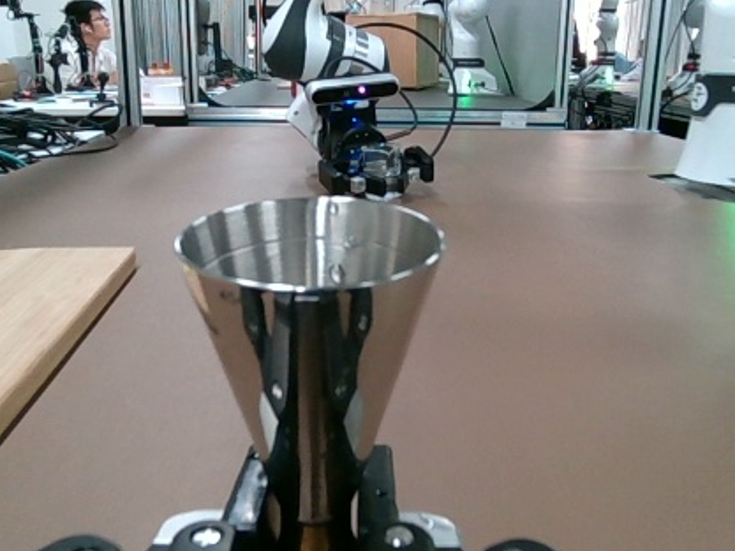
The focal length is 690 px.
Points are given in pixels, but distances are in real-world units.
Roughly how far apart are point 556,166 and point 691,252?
47.2cm

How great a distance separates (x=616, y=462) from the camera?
1.001 ft

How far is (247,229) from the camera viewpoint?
0.14 metres

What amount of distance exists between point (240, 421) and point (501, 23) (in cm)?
266.6

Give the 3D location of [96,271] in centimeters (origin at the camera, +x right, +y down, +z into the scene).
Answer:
(-19.5, -0.3, 48.9)

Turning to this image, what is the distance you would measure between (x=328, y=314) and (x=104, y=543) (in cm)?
5.8

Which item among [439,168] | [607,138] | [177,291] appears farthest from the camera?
[607,138]

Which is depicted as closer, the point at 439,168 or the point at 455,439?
the point at 455,439

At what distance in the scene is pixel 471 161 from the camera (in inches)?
43.78

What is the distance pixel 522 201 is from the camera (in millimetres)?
817

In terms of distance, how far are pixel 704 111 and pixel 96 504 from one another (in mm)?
862

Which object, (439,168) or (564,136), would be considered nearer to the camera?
(439,168)

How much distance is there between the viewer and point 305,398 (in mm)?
109

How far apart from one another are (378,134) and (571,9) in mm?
1560

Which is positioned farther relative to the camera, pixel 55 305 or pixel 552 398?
pixel 55 305

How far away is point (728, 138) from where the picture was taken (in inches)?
33.35

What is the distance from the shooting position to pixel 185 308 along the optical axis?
470mm

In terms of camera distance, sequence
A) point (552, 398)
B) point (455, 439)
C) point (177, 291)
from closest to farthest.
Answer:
point (455, 439)
point (552, 398)
point (177, 291)

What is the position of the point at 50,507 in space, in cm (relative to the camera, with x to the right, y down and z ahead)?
(-12.3, 9.0, 26.8)

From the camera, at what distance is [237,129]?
1.47 metres

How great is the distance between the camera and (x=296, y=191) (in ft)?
2.81

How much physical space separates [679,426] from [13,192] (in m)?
0.79

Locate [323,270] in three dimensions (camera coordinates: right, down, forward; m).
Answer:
(-0.009, -0.001, 0.136)
